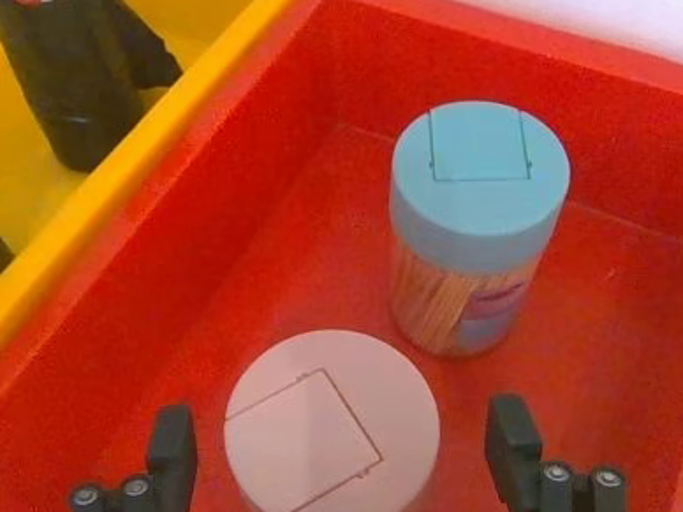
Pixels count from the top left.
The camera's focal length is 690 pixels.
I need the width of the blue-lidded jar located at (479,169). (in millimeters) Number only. 44
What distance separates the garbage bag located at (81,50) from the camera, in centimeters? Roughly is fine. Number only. 26
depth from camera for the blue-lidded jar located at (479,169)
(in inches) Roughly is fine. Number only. 8
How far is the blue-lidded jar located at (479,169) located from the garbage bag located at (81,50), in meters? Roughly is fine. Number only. 0.16
